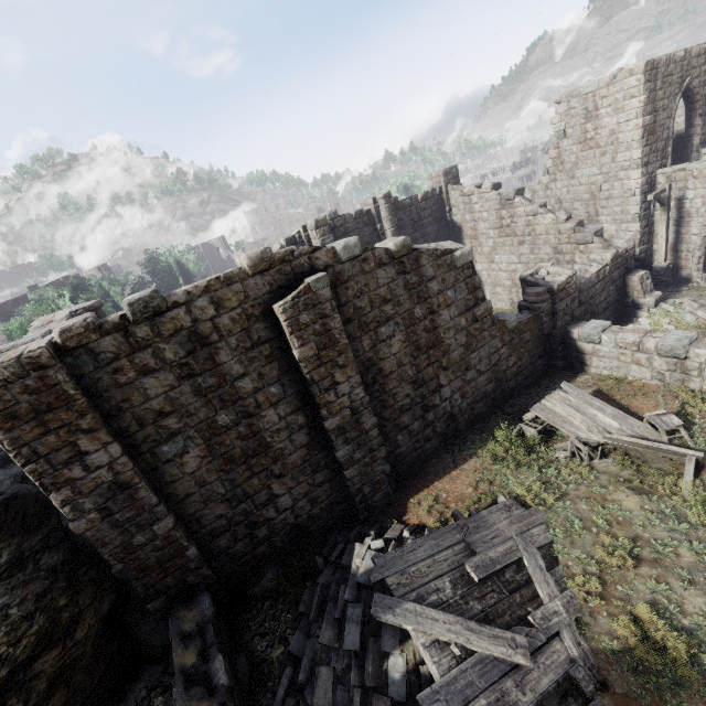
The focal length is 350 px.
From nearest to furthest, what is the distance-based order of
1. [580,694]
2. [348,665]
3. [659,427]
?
[580,694] → [348,665] → [659,427]

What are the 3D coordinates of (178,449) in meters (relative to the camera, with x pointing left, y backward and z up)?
(3.66, -7.38, -2.02)

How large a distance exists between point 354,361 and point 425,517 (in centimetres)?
463

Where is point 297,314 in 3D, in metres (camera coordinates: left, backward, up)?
(1.20, -7.62, 0.82)

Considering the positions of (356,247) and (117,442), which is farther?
(356,247)

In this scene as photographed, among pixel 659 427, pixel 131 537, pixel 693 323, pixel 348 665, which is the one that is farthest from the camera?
pixel 693 323

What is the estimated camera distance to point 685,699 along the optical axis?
4.99 meters

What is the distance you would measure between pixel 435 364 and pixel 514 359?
377 cm

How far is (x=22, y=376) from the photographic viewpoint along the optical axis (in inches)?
220

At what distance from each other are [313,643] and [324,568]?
152cm

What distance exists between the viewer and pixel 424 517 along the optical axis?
936 centimetres

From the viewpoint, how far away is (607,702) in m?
5.28

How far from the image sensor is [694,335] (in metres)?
10.2

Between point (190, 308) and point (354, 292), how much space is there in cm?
372

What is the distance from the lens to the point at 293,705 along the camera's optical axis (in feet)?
21.4

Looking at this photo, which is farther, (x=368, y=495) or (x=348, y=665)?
(x=368, y=495)

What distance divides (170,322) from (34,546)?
5.21m

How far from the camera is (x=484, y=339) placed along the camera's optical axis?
37.6 ft

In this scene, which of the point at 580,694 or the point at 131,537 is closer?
the point at 580,694

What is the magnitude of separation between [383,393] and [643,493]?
637 centimetres

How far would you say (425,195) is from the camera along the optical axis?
2014 centimetres

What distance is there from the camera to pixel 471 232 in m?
20.5

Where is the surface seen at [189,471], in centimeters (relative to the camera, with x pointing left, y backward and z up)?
(353, -761, -256)
